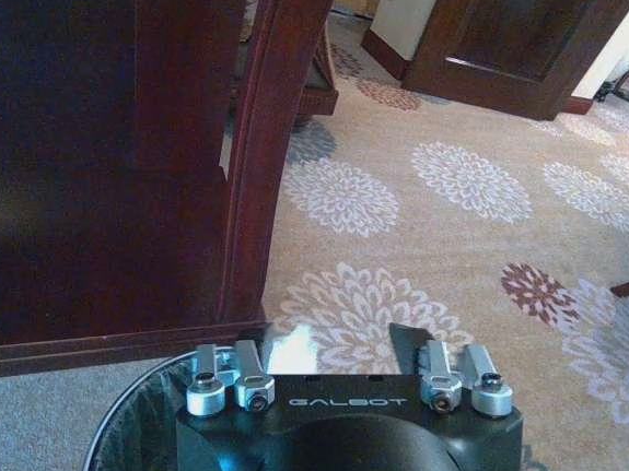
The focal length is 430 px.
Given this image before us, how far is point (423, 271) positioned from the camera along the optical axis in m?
1.030

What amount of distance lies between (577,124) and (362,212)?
71.20 inches

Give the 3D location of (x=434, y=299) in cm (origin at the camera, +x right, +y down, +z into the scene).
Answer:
(27.2, 14.6, 96.7)

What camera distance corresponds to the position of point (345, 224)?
1.085 meters

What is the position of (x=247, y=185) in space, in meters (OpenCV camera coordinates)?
(-0.089, -0.067, 0.569)

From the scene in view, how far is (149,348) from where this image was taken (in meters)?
0.661

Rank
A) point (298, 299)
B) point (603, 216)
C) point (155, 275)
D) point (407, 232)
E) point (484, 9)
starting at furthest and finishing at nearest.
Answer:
point (484, 9)
point (603, 216)
point (407, 232)
point (298, 299)
point (155, 275)

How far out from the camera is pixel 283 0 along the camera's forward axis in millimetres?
422

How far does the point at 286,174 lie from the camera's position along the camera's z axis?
46.40 inches

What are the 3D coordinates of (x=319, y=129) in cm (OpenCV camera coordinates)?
(1.8, -35.5, 143.5)

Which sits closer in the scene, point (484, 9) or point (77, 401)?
point (77, 401)

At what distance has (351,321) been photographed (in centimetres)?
85.5

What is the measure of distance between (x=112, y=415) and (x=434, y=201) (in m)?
1.099

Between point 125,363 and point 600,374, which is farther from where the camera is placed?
point 600,374

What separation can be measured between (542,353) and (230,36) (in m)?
0.909

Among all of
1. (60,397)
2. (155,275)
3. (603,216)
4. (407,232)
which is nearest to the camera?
(60,397)

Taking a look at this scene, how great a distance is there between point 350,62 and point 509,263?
129.8cm

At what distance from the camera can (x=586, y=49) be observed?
1951 millimetres

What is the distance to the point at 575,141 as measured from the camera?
2.074 m

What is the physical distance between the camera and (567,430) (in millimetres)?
795

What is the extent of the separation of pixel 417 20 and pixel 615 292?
4.437ft

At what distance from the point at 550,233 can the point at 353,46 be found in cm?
142.1

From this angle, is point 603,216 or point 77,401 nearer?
point 77,401
